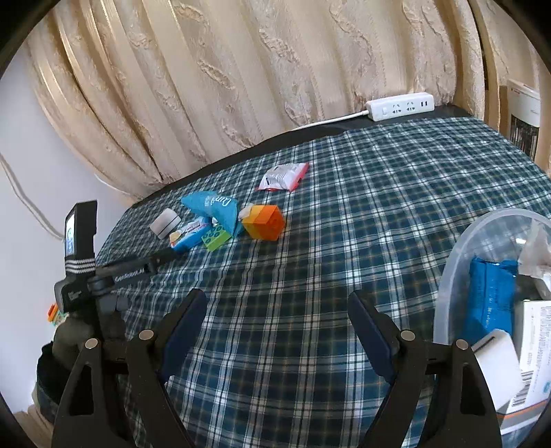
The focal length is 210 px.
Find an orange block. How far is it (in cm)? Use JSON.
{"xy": [264, 223], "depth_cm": 24.2}
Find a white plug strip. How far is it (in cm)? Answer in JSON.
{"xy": [387, 108], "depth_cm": 36.7}
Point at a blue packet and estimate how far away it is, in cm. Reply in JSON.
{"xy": [209, 204], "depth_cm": 27.8}
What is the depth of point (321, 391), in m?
0.126
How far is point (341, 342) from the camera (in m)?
0.150
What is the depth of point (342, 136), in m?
0.391
